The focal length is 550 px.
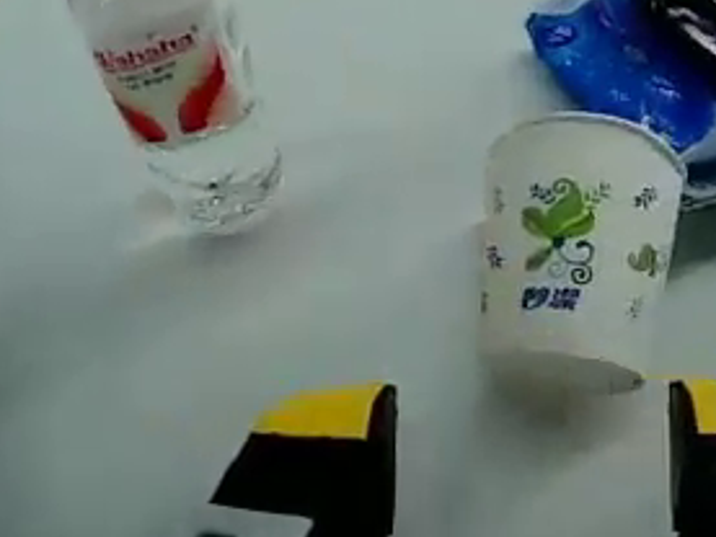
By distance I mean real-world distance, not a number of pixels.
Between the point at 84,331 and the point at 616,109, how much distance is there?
26.6cm

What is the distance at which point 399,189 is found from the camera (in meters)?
0.24

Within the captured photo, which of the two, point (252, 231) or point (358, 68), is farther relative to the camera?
point (358, 68)

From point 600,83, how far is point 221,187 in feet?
0.59

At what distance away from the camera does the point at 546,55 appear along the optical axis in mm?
249

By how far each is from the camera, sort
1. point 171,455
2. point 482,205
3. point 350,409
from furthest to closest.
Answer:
1. point 482,205
2. point 171,455
3. point 350,409

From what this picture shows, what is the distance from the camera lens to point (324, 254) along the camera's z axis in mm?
230

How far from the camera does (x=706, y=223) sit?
0.20 meters

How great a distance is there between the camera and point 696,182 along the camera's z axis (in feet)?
0.63

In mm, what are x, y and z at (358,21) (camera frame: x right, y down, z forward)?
(-6, -147, 309)

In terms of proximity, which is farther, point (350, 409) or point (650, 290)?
point (650, 290)

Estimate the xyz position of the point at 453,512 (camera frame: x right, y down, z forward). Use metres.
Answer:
(0.026, 0.084, 0.172)

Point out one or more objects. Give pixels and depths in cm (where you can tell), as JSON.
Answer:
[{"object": "clear water bottle", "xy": [169, 24]}, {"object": "white paper cup", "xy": [572, 251], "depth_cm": 14.8}, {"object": "blue packet", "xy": [652, 68], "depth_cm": 22.7}]

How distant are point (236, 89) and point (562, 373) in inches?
5.57

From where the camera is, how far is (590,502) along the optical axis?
0.16 meters

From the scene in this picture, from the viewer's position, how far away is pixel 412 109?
26.4 centimetres

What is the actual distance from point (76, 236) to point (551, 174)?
232mm

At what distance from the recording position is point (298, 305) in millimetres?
220
